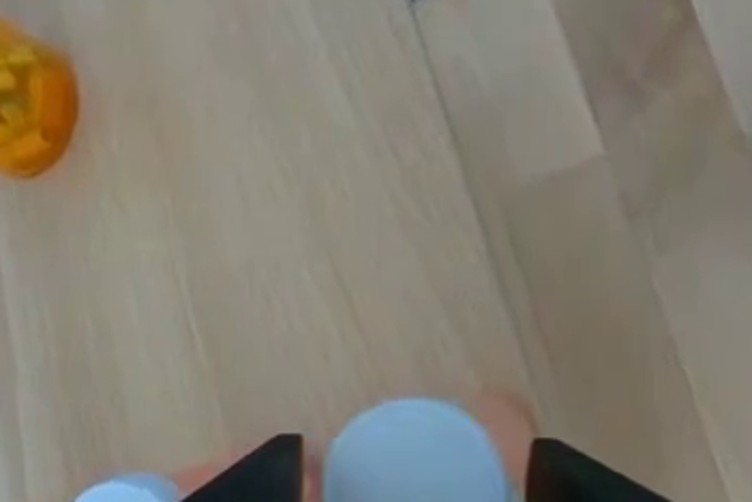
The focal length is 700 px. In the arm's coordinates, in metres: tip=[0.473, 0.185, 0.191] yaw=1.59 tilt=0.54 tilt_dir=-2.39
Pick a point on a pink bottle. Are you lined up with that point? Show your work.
Pink bottle: pixel (414, 496)
Going straight down, the gripper lands at: (420, 470)
Gap right in the image ≈ 0.004 m
Gap up in the image ≈ -0.002 m
Image right, in the arm's axes = (cos(yaw), sin(yaw)) = (cos(1.59), sin(1.59)) = (-0.019, 1.000)
Image up, in the arm's axes = (-sin(yaw), cos(yaw)) = (-1.000, -0.019)
Move = gap right × image right + gap up × image up = 0.004 × (-0.019, 1.000) + (-0.002) × (-1.000, -0.019) = (0.002, 0.004) m
Target = tip + move = (0.473, 0.185) + (0.002, 0.004) = (0.475, 0.189) m
Distance to move = √(0.002² + 0.004²) = 0.004 m
Lined up (within 0.02 m)? 0.004 < 0.02, so yes
